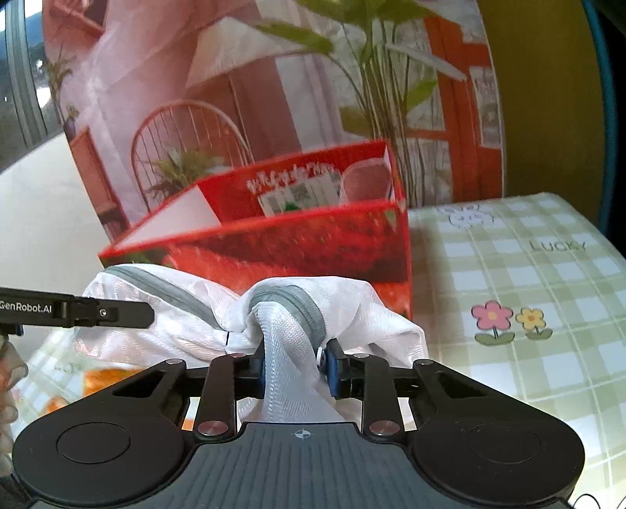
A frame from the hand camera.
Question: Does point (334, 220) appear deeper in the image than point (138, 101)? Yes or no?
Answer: no

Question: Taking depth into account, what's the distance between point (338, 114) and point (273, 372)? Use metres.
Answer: 0.517

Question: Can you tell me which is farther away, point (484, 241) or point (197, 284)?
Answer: point (484, 241)

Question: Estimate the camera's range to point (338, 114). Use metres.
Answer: 0.485

